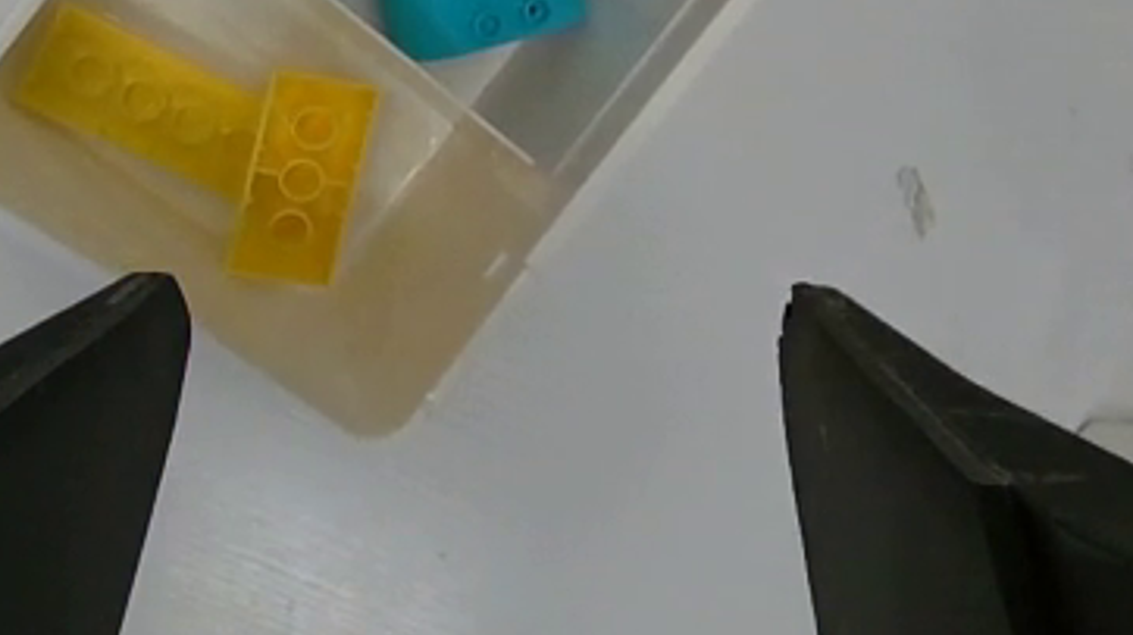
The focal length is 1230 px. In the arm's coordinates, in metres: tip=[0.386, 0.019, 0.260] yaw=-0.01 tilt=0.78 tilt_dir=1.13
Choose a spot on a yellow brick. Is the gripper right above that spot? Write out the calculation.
Yellow brick: at (95, 79)
Spot straight below the gripper: (191, 86)
Gap right in the picture ≈ -0.027 m
Gap up in the picture ≈ 0.003 m
Picture right, in the arm's axes = (cos(yaw), sin(yaw)) = (cos(-0.01), sin(-0.01)) = (1.000, -0.010)
Picture up, in the arm's axes = (-sin(yaw), cos(yaw)) = (0.010, 1.000)
Move = gap right × picture right + gap up × picture up = -0.027 × (1.000, -0.010) + 0.003 × (0.010, 1.000) = (-0.027, 0.003) m
New position = tip + move = (0.386, 0.019) + (-0.027, 0.003) = (0.359, 0.022) m
Length of the move = √((-0.027)² + 0.003²) = 0.027 m
Lined up (within 0.02 m)? 0.027 ≥ 0.02, so no
